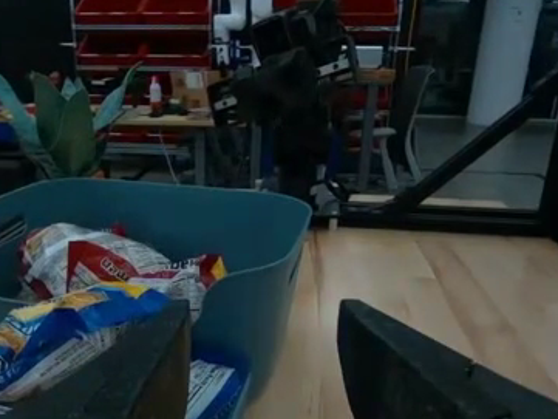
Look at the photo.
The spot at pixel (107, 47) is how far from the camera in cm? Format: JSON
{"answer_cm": 345.7}
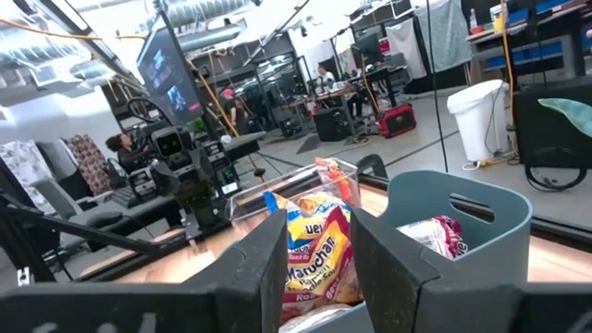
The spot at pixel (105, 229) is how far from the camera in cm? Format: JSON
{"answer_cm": 93.4}
